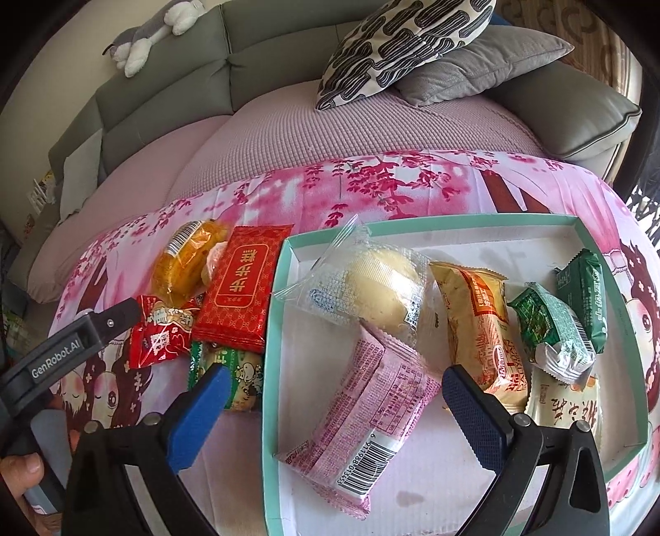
(1) I'd like the distance from the camera to the pink packet at (371, 412). (in cm) Tell me briefly.
Solution: About 11.1 cm from the camera.
(2) From the pink packet at (371, 412), how far is the point at (519, 359) (cm)? Tell me briefly.
Solution: My estimate is 9.5 cm.
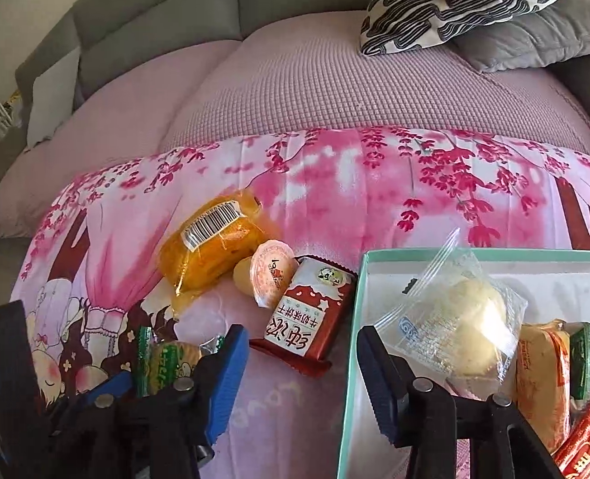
(3) I'd like the distance from the camera to the orange-wrapped cake at (209, 251). (in cm) Tell me briefly.
Solution: About 19.3 cm from the camera.
(4) From the red biscuit packet at (308, 315), how far is the jelly cup at (272, 276) (cm)? Tell me briefly.
Solution: My estimate is 3.7 cm.
